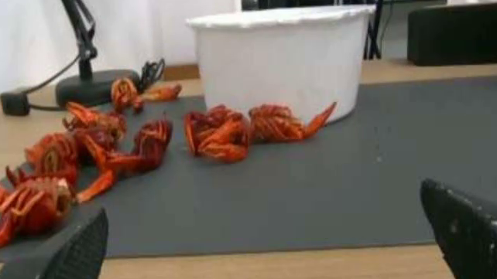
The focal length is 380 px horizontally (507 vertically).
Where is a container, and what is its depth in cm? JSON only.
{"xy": [296, 56], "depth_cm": 37.1}
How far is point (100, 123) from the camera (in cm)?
39.0
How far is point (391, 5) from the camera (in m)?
2.440
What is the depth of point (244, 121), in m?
0.352
